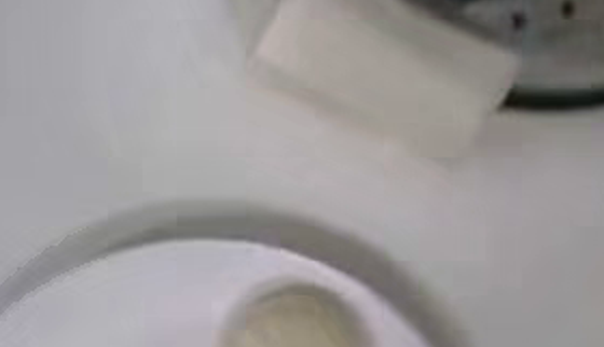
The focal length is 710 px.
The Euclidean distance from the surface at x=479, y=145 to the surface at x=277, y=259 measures 15.0 centimetres.
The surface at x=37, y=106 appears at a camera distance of 41.9 centimetres.
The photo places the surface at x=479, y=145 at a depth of 43.8 centimetres.
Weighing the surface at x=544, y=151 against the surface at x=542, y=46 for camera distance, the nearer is the surface at x=542, y=46.
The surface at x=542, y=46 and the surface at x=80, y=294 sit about 26.0 centimetres from each other.
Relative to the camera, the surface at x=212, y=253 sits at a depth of 38.4 centimetres.
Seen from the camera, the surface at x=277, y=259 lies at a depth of 38.7 centimetres.
